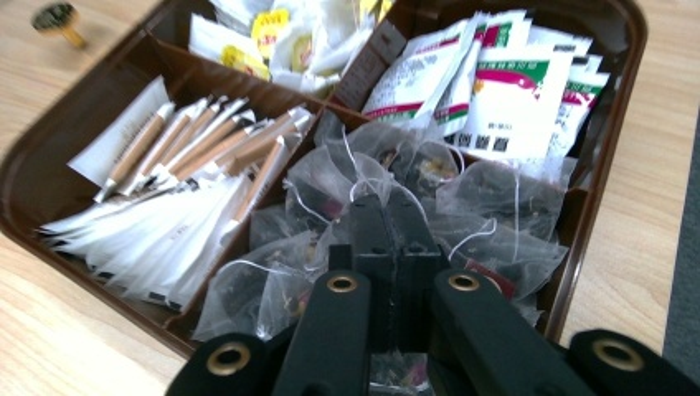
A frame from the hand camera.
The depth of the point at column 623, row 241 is 19.0 cm.
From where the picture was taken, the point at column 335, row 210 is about 16.1 cm away.
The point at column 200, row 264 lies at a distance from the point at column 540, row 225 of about 14.5 cm.
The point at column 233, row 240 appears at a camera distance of 15.8 cm.
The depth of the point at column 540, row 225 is 14.3 cm.
